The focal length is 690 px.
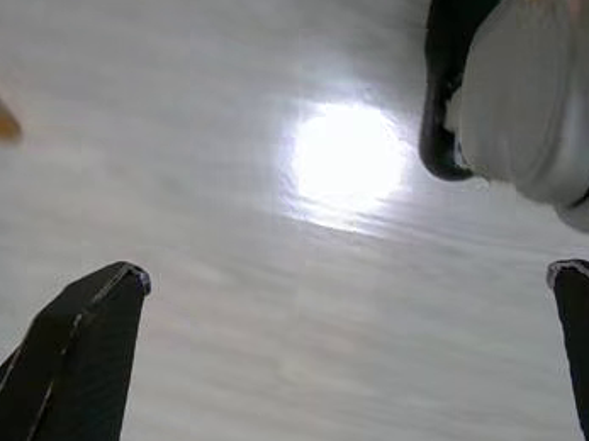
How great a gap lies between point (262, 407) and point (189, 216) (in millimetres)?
214

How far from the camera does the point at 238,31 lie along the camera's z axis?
23.15 inches

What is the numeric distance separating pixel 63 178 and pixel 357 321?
0.306 metres

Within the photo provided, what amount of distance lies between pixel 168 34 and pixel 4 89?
15.8 cm

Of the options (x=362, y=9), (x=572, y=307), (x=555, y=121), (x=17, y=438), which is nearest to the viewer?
(x=17, y=438)

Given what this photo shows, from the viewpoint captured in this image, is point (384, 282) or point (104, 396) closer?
point (104, 396)

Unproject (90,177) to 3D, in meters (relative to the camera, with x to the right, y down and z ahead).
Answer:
(-0.187, -0.040, 0.640)

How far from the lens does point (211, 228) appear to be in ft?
2.116

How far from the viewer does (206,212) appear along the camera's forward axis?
64.1 cm

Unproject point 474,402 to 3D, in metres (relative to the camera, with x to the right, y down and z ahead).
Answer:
(0.176, 0.179, 0.676)

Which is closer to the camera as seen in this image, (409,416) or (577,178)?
(577,178)

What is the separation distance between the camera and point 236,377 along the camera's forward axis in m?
0.697

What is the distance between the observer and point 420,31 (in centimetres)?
57.0

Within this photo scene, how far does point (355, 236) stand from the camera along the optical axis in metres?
0.638

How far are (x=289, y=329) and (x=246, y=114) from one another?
21.3 centimetres

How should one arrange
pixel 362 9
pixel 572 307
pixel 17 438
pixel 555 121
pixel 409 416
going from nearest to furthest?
pixel 17 438
pixel 572 307
pixel 555 121
pixel 362 9
pixel 409 416

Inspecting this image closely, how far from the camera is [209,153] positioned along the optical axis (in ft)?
2.044

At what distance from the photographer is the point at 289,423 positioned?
709 mm

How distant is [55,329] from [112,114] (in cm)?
56.4

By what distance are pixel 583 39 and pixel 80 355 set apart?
17.8 cm

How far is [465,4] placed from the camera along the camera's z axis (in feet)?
1.671

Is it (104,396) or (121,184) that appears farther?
(121,184)

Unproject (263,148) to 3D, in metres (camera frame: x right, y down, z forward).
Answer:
(-0.027, -0.064, 0.619)
